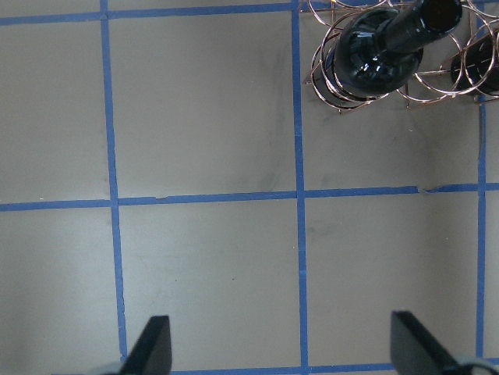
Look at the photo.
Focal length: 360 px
**What's the hand-relative offset to the bottle located at (x=376, y=55)?
a) left: 8.6cm, down: 15.0cm, forward: 13.6cm
b) right: 8.6cm, up: 15.0cm, forward: 13.6cm
c) left: 8.6cm, up: 15.0cm, forward: 13.6cm
d) right: 8.6cm, down: 15.0cm, forward: 13.6cm**
b

